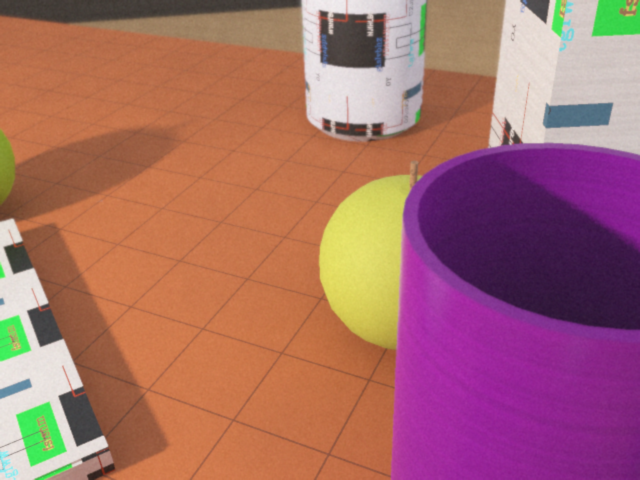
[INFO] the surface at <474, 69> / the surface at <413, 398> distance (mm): 2378
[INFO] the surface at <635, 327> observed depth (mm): 174
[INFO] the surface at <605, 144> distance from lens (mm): 238
